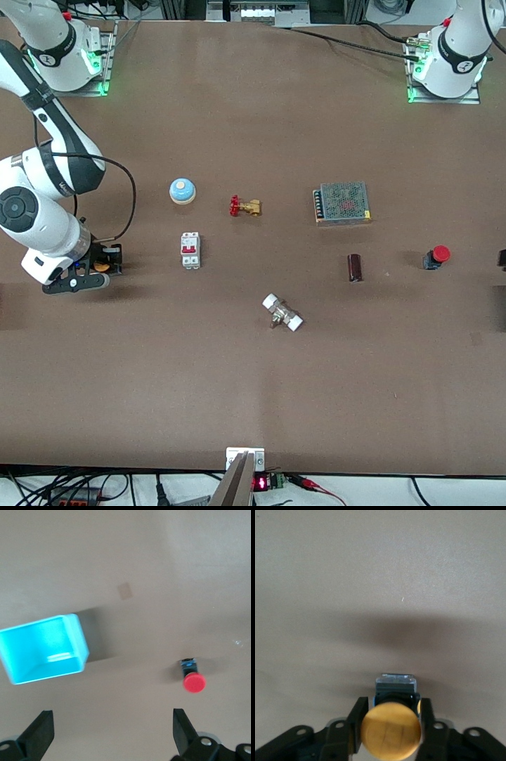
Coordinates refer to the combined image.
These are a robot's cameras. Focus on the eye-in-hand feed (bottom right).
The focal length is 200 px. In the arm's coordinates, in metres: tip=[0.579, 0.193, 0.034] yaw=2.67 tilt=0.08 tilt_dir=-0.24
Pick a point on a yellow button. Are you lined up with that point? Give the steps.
Yellow button: pixel (390, 729)
Where the gripper would land: (395, 709)
Offset right in the image ≈ 0.003 m
Offset up in the image ≈ 0.006 m, ignoring height (the point only appears below the landing spot because of the viewpoint)
Image right, in the arm's axes = (cos(yaw), sin(yaw)) = (cos(2.67), sin(2.67)) = (-0.891, 0.454)
Image up, in the arm's axes = (-sin(yaw), cos(yaw)) = (-0.454, -0.891)
Move = offset right × image right + offset up × image up = 0.003 × (-0.891, 0.454) + 0.006 × (-0.454, -0.891) = (-0.005, -0.004) m
Target = tip + move = (0.579, 0.193) + (-0.005, -0.004) = (0.574, 0.189) m
Length of the move = √((-0.005)² + (-0.004)²) = 0.006 m
Lined up (within 0.02 m)? 0.006 < 0.02, so yes
